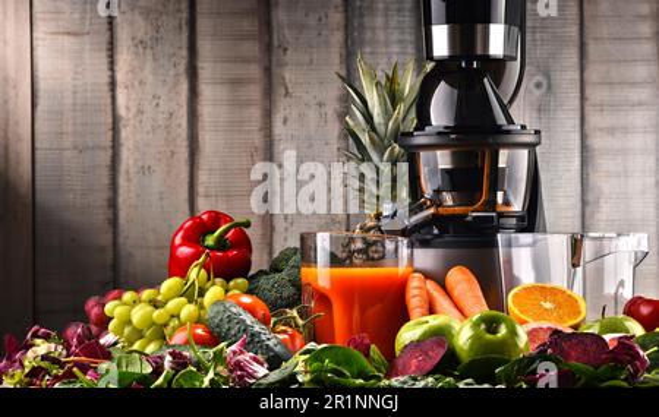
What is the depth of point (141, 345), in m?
1.773
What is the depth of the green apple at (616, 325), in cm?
153.4
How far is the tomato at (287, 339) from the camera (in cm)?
164.5
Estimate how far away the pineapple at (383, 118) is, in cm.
227.0
